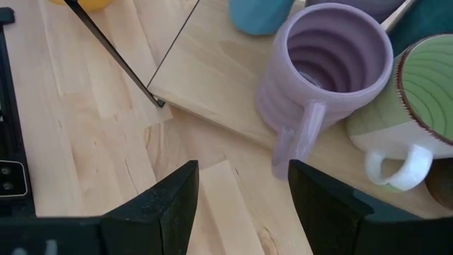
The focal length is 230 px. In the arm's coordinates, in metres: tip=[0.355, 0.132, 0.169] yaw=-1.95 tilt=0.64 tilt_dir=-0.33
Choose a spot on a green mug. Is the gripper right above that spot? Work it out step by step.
Green mug: pixel (425, 106)
Going straight down, the gripper lands at: (239, 185)
Error right in the image ≈ 0.167 m
Error up in the image ≈ 0.065 m
Image right, in the arm's axes = (cos(yaw), sin(yaw)) = (cos(-1.95), sin(-1.95)) = (-0.370, -0.929)
Image up, in the arm's axes = (-sin(yaw), cos(yaw)) = (0.929, -0.370)
Move = error right · image right + error up · image up = 0.167 · (-0.370, -0.929) + 0.065 · (0.929, -0.370) = (-0.001, -0.179) m
Target = tip + move = (0.355, 0.132) + (-0.001, -0.179) = (0.354, -0.047) m
Distance to move = √((-0.001)² + (-0.179)²) = 0.179 m
Lined up (within 0.02 m)? 0.179 ≥ 0.02, so no
